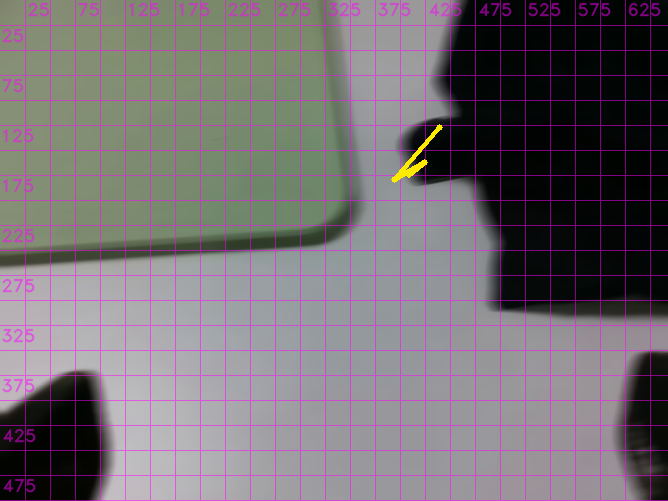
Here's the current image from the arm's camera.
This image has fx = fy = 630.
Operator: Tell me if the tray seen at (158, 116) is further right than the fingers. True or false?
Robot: False.
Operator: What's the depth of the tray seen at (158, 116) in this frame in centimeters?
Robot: 44.2
